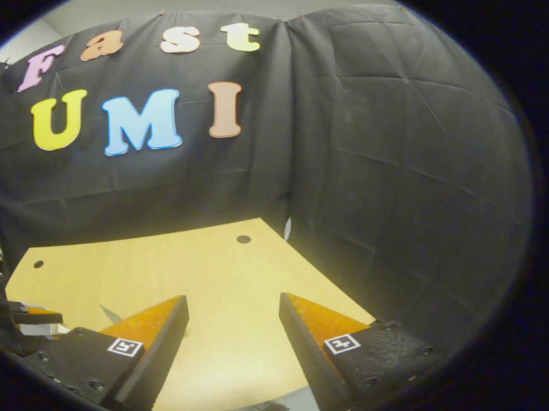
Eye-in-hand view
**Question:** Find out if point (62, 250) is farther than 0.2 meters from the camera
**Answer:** yes

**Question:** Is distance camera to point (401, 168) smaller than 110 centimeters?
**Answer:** yes

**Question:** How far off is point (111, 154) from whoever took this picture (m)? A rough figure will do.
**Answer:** I'd say 0.62 meters.

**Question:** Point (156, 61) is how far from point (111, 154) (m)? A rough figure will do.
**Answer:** I'd say 0.53 meters.

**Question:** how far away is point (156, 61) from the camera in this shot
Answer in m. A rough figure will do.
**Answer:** Roughly 0.56 meters from the viewpoint.

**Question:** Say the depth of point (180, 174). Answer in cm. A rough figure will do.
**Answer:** Roughly 82 centimeters.

